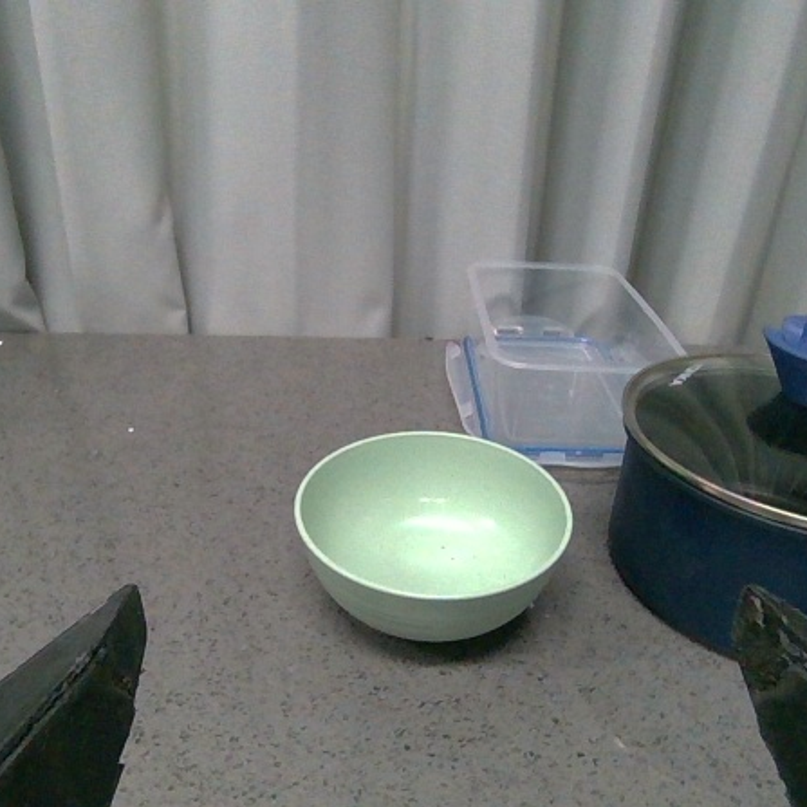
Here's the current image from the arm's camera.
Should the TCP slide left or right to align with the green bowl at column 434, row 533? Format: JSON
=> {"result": "right"}
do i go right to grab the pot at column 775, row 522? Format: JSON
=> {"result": true}
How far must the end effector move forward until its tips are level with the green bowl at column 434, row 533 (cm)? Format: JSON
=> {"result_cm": 26.0}
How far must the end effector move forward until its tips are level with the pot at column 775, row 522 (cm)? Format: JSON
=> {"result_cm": 16.8}
